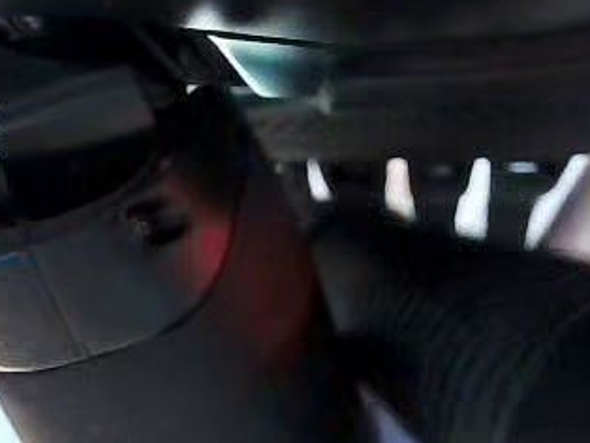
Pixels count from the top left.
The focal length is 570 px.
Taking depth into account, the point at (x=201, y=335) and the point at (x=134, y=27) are 3.0cm apart.
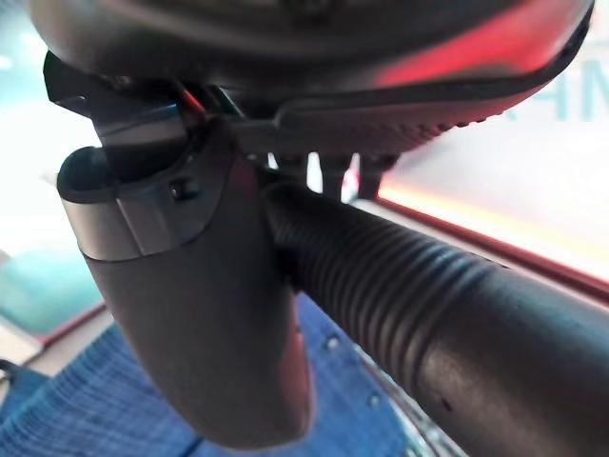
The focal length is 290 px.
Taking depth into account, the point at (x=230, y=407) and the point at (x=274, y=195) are 6.5cm apart.
